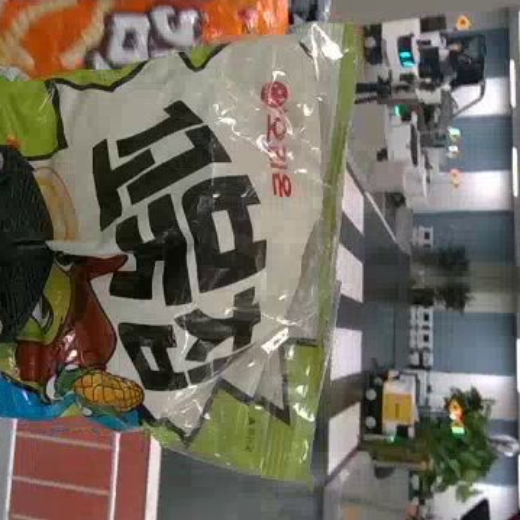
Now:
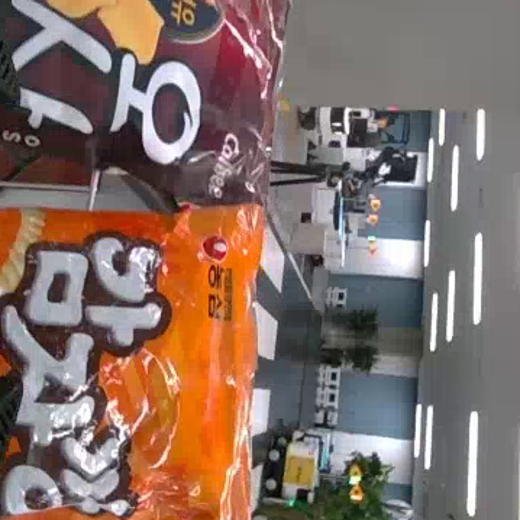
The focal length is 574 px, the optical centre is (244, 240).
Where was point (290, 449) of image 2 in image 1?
[386, 387]
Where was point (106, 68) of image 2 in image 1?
out of view
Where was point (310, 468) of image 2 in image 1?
[408, 404]
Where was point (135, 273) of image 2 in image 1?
[185, 29]
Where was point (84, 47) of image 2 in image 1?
out of view
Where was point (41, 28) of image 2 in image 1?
out of view
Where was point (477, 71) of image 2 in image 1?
out of view
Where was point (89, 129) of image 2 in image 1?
out of view
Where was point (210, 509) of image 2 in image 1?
hidden
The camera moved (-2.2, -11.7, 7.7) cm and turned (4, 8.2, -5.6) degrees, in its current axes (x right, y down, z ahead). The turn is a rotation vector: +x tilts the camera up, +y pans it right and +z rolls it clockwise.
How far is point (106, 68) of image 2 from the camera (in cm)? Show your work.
Same point in image 1: out of view, so can't triangulate
Depth by eye ≈ 25.8 cm
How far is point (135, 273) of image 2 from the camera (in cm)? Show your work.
Same point in image 1: (185, 29)
Lens distortion: small
With the camera's turn undone = (185, 29) rotated by (-4, -8.2, 5.6) degrees = (122, 61)
Parallax in y = 61 - 273 = -212 px
Pixels from centre = 61 - 240 = -179 px
Depth = (focal length × move down - pixels from centre × move ahead) / parallax = (574 × (-11.7) - (-179) × 7.7) / (-212) = (-6715.8 - (-1378.3)) / (-212) = -5337.5 / (-212) = 25.2 cm
